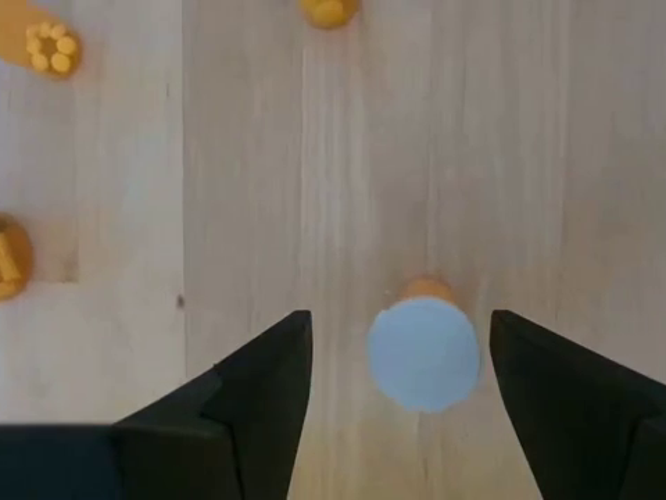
3D dist the spot at [77, 60] to the round white cap at [425, 353] (m):
0.176
3D dist the spot at [255, 342] to the spot at [197, 321] (m):
0.099
3D dist the spot at [325, 107] to the spot at [217, 457] (m):
0.133
3D dist the spot at [111, 382] to the spot at [500, 370] (m):
0.160
